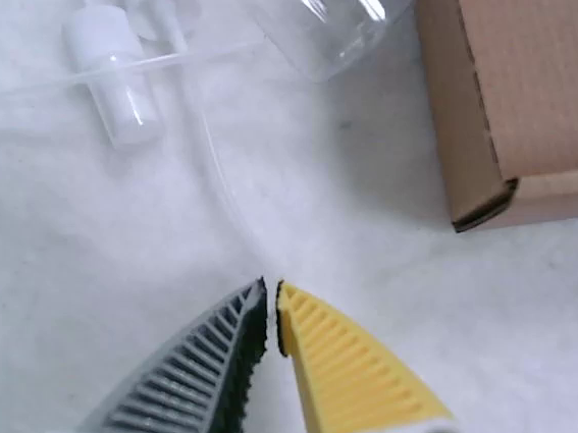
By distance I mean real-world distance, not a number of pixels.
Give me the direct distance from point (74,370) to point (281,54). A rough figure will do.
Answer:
134 millimeters
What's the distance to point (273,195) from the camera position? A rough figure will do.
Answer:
167 millimeters
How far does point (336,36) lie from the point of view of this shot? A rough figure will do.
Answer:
167 millimeters
